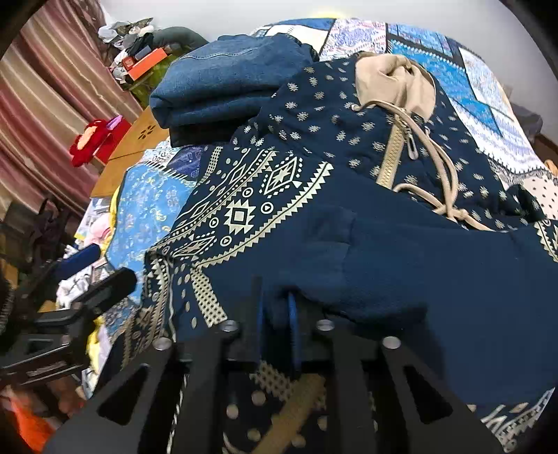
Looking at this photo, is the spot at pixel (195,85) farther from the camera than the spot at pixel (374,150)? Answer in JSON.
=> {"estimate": true}
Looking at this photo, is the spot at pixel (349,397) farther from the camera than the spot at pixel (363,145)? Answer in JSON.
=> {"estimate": false}
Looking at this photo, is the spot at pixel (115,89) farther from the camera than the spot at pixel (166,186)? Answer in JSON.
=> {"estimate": true}
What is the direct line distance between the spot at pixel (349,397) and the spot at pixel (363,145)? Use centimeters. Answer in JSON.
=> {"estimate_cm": 18.5}
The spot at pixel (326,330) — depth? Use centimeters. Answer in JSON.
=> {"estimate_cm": 7.5}
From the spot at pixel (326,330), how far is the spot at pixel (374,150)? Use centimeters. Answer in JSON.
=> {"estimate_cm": 15.8}
